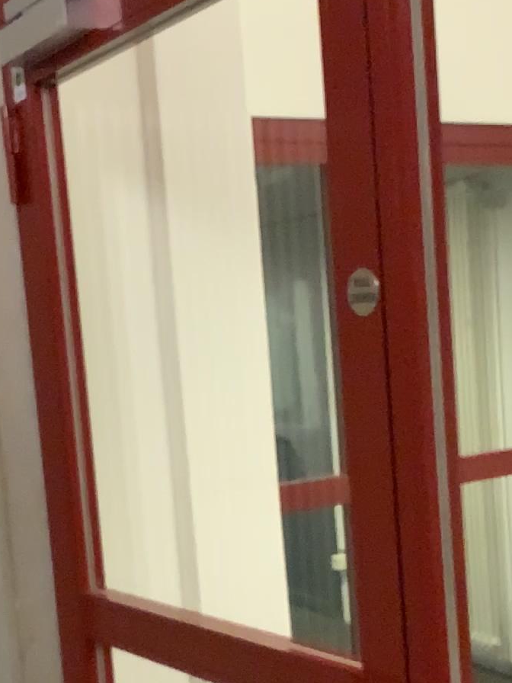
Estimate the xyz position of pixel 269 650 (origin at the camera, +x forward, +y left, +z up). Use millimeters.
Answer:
(1729, -20, -442)

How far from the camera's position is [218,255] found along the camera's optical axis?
283cm

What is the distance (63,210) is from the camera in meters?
2.44

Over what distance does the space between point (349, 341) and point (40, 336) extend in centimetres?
93

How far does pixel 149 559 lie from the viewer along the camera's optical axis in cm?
274

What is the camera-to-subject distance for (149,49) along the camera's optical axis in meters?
2.73

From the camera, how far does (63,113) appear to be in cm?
265

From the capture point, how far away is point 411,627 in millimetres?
1506

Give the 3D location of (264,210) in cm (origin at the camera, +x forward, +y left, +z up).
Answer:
(340, -2, 35)

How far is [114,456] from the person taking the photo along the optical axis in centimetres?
271

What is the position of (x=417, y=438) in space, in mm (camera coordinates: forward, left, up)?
(1480, -195, -118)

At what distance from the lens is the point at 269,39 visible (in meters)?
3.72

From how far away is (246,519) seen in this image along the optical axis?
283 centimetres
